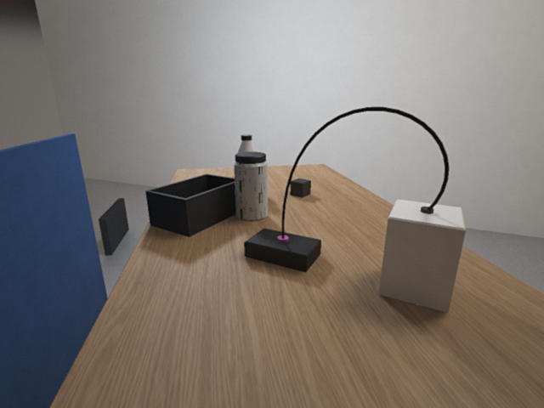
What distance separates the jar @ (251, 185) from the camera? 635 mm
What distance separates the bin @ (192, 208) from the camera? 585 mm
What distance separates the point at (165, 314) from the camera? 378 mm
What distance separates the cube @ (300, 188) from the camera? 819 mm
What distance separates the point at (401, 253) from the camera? 383 mm
